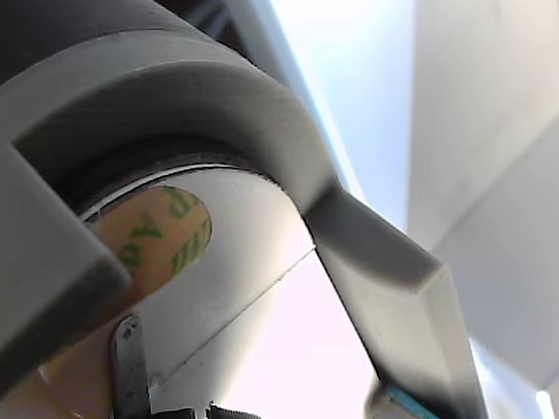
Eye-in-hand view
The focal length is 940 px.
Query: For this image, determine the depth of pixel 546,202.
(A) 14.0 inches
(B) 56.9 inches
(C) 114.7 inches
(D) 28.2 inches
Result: A
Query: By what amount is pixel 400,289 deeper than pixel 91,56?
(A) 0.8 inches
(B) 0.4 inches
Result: A
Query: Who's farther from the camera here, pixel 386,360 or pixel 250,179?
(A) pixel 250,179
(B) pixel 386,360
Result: B
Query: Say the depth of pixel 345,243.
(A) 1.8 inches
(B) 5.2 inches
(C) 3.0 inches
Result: B
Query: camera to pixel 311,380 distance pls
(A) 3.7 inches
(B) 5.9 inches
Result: B
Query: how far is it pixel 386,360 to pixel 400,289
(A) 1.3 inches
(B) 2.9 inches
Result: A
